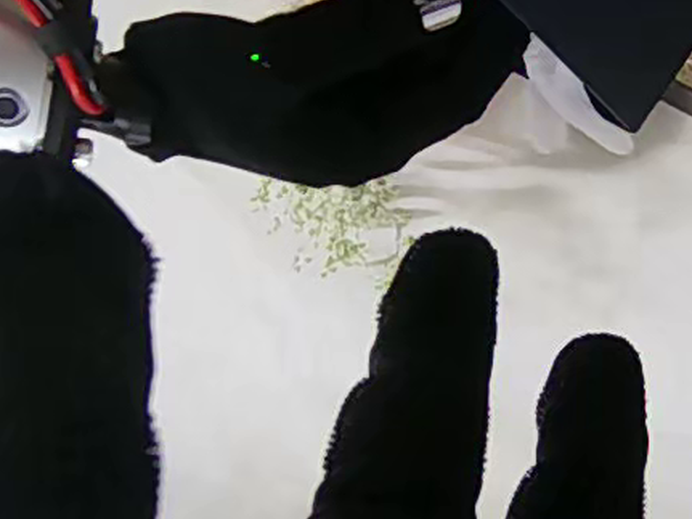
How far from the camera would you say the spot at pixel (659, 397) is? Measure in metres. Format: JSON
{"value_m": 0.587}

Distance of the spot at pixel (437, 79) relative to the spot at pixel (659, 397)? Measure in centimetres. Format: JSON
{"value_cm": 36.0}

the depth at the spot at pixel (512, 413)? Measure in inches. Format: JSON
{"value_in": 25.5}

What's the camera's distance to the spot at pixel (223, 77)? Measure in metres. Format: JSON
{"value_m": 0.314}

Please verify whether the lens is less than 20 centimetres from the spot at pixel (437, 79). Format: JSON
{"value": false}

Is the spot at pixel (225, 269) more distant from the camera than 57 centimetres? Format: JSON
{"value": true}

